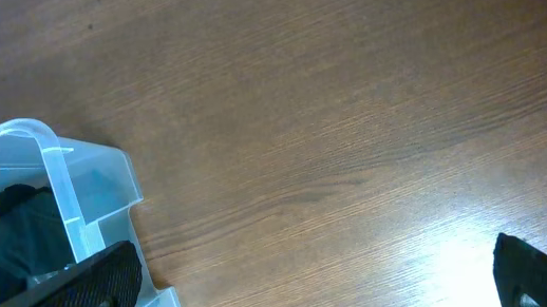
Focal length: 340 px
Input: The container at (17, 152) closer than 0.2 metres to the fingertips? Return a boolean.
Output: false
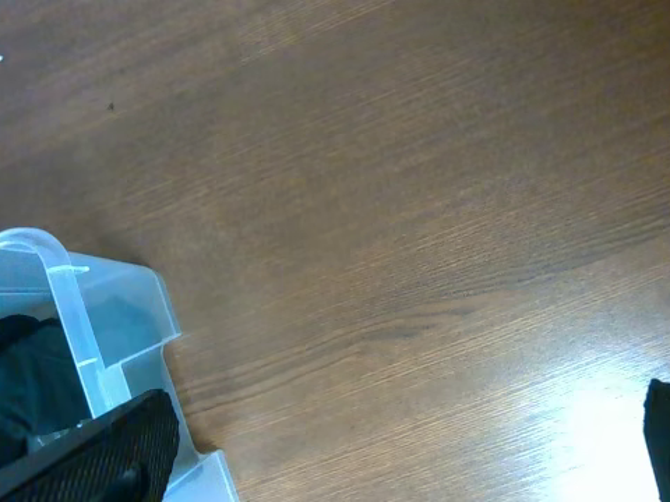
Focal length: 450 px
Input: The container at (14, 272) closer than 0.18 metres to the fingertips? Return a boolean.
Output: false
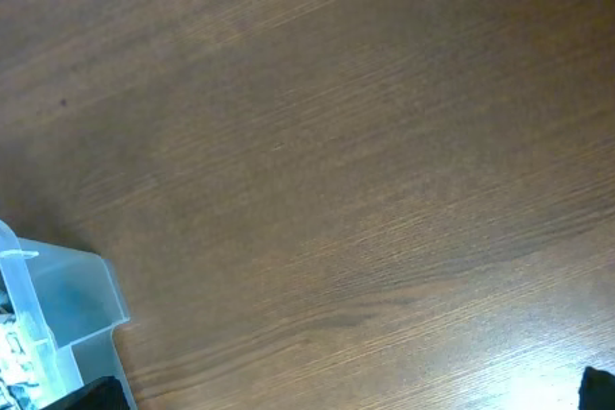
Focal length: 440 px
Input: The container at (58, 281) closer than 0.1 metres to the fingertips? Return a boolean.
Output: false
